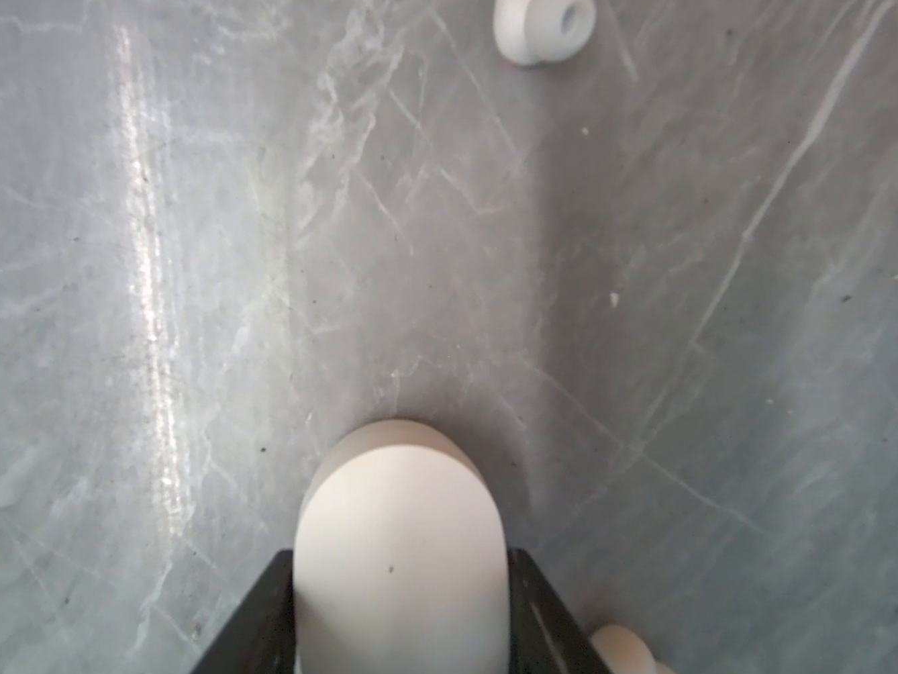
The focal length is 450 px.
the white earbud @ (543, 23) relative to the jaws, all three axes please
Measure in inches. right by 1.1, up by 3.7, forward by 1.3
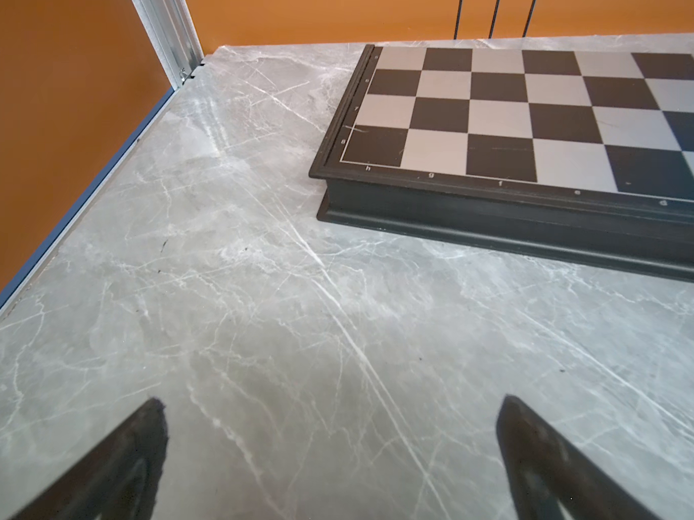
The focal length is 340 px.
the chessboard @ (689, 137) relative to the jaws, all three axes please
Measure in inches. right by 7.8, up by 1.7, forward by 4.8
